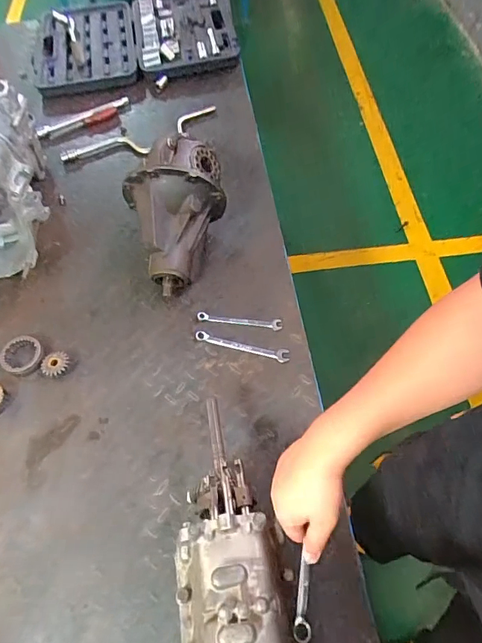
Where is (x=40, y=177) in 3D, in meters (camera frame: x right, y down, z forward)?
(-0.466, -0.336, 0.999)

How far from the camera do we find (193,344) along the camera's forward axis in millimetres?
779

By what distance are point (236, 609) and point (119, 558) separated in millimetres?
271

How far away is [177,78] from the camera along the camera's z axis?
1.209m

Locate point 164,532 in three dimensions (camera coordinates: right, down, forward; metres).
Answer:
(-0.111, 0.308, 0.625)

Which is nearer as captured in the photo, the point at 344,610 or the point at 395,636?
the point at 344,610

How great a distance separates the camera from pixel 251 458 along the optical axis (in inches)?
26.60

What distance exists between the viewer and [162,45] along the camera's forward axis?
1.240 meters

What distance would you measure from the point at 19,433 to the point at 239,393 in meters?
0.370

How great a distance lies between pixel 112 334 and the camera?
2.579 ft

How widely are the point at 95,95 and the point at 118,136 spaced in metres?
0.191

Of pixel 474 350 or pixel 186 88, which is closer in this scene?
pixel 474 350

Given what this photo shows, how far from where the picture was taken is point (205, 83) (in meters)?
1.195

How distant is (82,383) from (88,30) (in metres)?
1.135

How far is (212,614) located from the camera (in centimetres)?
42.5

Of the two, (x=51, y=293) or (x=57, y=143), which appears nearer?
(x=51, y=293)

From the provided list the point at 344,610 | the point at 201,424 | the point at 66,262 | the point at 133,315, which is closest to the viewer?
the point at 344,610

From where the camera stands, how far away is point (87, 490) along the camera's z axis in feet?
2.190

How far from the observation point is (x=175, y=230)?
2.550ft

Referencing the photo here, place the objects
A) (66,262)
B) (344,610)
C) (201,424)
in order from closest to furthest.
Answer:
(344,610) → (201,424) → (66,262)

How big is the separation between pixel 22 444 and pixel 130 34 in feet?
3.919

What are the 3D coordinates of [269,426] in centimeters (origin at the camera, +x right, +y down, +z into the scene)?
(4.7, 17.2, 70.2)

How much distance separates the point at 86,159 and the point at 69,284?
400 millimetres
